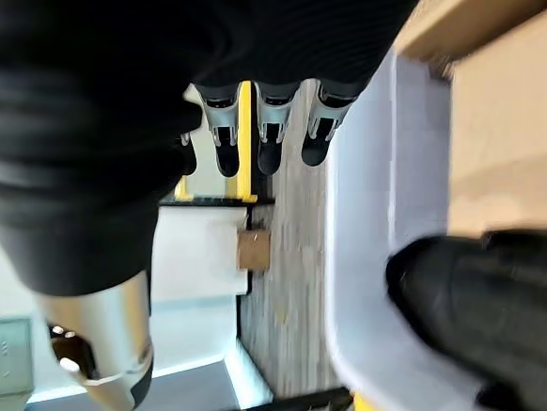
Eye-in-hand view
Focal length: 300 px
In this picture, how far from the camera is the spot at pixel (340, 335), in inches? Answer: 13.5 in
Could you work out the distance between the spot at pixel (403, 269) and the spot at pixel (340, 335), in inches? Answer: 4.1 in
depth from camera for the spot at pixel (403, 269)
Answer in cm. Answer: 33.8 cm
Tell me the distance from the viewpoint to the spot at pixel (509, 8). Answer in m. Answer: 0.231 m
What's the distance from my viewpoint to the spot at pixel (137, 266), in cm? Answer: 6.4 cm
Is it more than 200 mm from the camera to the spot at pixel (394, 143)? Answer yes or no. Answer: Yes
